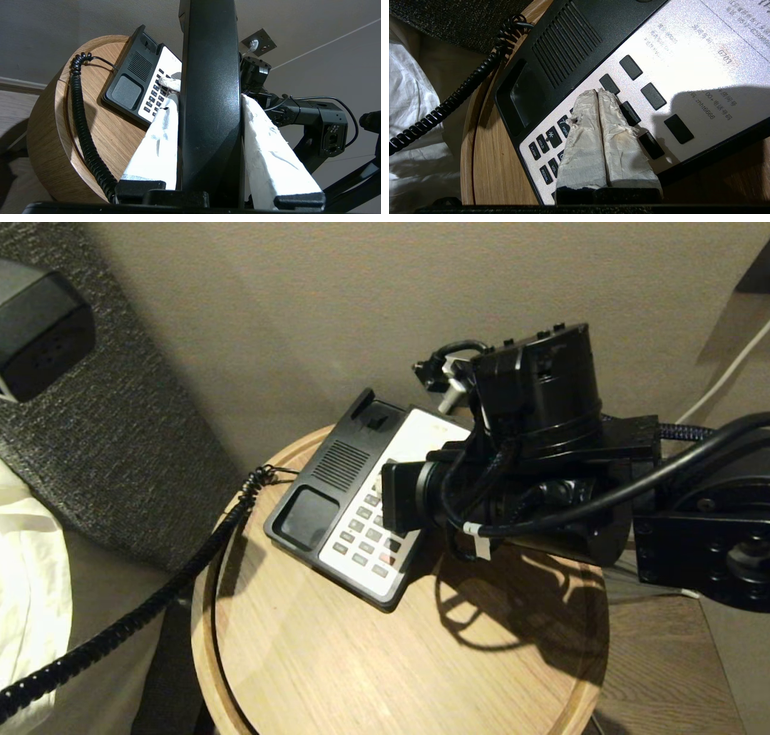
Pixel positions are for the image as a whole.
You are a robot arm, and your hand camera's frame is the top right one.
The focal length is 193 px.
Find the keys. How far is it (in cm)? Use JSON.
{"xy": [609, 84], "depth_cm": 12.3}
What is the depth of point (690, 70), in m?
0.099
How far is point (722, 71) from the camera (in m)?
0.092
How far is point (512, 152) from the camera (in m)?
0.225
